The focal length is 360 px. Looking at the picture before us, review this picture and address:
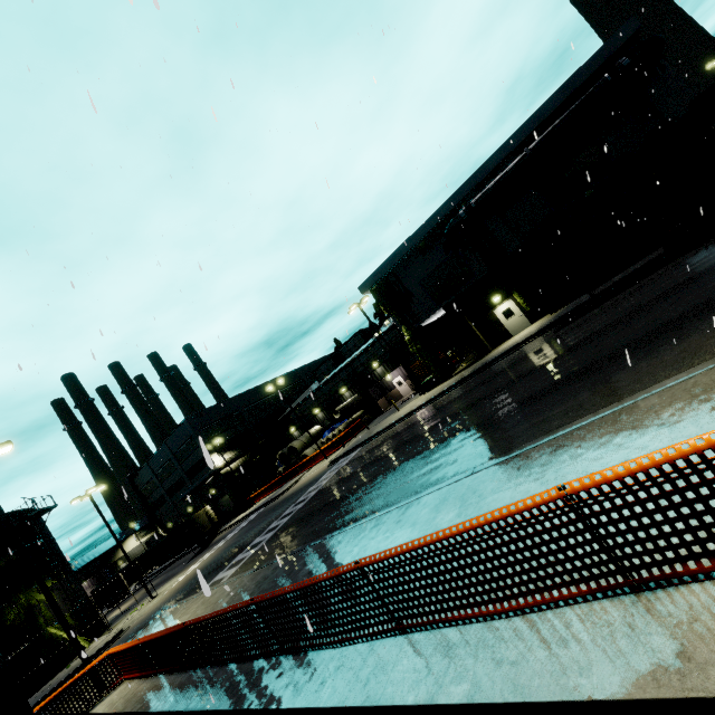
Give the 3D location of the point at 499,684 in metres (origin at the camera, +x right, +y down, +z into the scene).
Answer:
(1.34, 3.08, 3.37)

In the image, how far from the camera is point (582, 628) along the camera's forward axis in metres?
3.33

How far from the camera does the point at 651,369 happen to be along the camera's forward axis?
25.5 feet

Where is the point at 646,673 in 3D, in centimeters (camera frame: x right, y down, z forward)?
(218, 238, 270)

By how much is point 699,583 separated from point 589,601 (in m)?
0.93

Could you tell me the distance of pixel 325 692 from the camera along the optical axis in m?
4.88

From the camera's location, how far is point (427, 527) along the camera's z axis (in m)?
7.35

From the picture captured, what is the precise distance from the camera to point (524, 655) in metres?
3.47

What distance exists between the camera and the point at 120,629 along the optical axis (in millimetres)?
23656

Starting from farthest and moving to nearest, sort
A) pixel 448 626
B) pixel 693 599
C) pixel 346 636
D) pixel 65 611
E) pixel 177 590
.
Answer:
pixel 65 611
pixel 177 590
pixel 346 636
pixel 448 626
pixel 693 599

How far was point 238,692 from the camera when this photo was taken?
640 centimetres

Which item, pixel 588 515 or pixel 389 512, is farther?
pixel 389 512

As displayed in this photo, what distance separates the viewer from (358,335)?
1855 inches

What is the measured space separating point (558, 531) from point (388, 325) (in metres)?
40.3

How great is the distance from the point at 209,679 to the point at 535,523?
27.1 feet

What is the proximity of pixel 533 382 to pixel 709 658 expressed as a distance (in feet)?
36.7

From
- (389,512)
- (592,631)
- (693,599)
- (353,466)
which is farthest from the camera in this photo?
(353,466)

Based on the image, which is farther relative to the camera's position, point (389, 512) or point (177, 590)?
point (177, 590)

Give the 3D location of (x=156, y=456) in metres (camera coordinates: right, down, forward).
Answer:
(-31.22, 15.39, 55.66)

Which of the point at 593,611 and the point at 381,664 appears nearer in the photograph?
the point at 593,611

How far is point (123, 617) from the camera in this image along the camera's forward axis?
1202 inches

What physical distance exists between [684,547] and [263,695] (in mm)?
6406

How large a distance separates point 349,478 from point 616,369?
14495 millimetres
